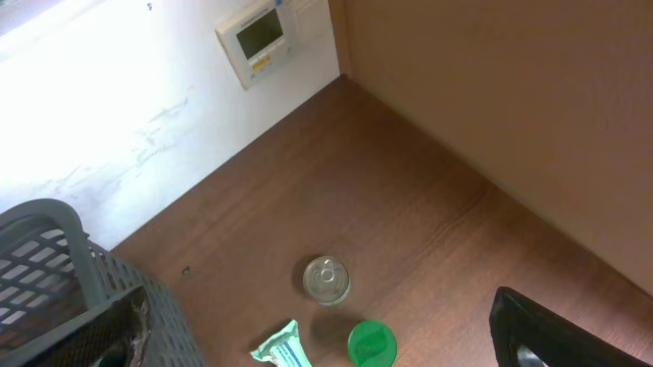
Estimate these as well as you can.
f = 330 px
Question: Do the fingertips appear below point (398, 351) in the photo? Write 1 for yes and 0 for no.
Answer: 0

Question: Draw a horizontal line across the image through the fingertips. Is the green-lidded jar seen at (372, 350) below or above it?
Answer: below

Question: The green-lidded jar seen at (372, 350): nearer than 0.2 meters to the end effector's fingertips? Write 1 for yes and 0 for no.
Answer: 0

